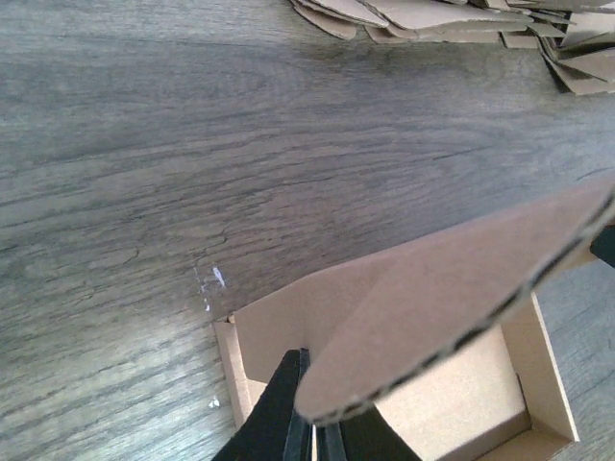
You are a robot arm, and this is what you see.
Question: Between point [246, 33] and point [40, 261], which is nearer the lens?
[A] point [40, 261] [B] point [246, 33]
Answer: [A]

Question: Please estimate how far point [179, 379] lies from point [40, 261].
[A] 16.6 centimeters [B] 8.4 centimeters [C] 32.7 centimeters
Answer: [B]

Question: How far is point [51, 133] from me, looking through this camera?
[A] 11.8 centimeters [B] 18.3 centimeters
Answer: [B]

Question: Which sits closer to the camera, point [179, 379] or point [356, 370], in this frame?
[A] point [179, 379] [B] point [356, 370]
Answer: [B]

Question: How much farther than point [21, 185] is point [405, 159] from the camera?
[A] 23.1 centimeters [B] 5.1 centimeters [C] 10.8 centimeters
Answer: [C]

